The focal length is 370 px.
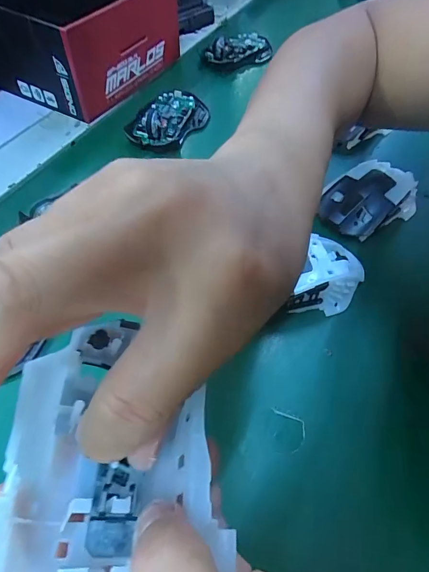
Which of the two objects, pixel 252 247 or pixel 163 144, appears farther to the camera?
pixel 163 144

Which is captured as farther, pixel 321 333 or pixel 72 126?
pixel 72 126

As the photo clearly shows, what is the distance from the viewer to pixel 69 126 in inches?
15.98

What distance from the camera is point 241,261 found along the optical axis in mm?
88

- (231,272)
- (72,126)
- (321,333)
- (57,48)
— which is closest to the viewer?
(231,272)

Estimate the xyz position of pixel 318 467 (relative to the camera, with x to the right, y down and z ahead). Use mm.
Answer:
(64, 112, 221)

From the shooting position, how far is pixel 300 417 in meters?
0.23

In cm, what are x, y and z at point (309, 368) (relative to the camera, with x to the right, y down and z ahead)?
(6.7, 5.8, 25.3)

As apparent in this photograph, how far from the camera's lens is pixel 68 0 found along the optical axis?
0.56m

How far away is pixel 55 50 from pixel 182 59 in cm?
18.0

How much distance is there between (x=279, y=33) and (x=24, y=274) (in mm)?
844

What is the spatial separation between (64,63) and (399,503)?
0.45 m

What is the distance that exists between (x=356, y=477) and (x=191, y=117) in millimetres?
374

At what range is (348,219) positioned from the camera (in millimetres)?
310

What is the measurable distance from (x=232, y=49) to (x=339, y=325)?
397 mm

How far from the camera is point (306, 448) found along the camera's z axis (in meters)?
0.23

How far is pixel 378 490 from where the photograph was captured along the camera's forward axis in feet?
0.71

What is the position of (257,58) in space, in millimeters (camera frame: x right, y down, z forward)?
(59, -305, 501)

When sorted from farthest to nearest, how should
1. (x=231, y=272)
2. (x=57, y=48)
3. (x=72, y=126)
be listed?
1. (x=72, y=126)
2. (x=57, y=48)
3. (x=231, y=272)

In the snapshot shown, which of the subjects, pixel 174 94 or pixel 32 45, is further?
pixel 174 94

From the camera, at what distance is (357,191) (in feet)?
1.04

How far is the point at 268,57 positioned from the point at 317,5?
1.103 ft

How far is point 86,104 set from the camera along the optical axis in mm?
393
